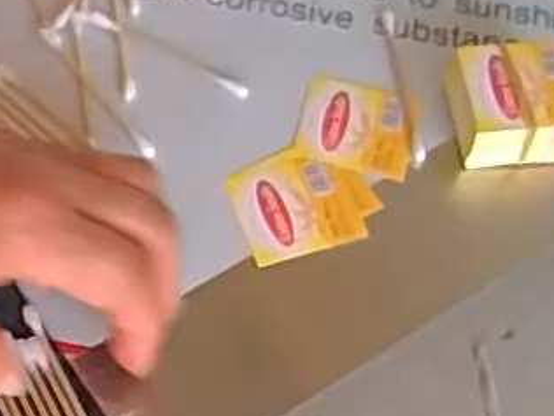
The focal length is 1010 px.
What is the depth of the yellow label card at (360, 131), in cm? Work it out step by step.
Edges: (295, 133), (409, 133)
Actual size ≈ 4.4 cm
Size in the image = 409 − 295 = 114 px
Distance = focal length × actual size / size in the image = 1010 × 4.4 / 114 = 39.0 cm
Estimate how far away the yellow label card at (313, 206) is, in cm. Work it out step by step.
Edges: (244, 239), (374, 189)
Actual size ≈ 5.2 cm
Size in the image = √((374 − 244)² + (239 − 189)²) = 139 px
Distance = focal length × actual size / size in the image = 1010 × 5.2 / 139 = 37.8 cm
